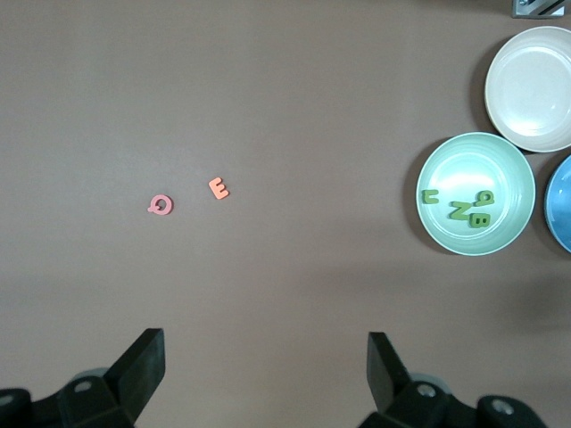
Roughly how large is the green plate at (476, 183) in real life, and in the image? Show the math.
Real span ≈ 19.7 cm
Edge pixels: (475, 133), (475, 255)
Span in pixels = 255 - 133 = 122 px
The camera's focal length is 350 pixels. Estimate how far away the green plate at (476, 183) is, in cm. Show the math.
Depth = focal length · real span / span in pixels = 350 · 19.7 / 122 = 56.5 cm
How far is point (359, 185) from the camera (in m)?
0.571
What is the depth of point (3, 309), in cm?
55.3
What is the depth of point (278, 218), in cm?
56.7
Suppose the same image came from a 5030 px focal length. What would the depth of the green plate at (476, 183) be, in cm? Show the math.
Depth = focal length · real span / span in pixels = 5030 · 19.7 / 122 = 812.2 cm
